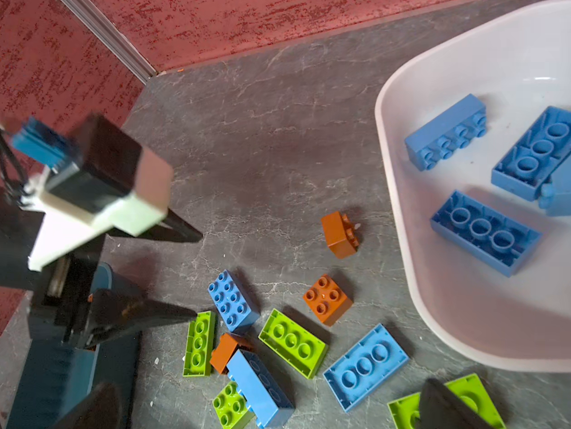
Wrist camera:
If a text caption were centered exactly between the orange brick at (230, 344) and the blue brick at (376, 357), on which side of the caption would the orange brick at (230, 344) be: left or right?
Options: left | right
left
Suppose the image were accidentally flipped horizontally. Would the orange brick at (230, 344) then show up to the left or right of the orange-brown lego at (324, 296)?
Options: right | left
right
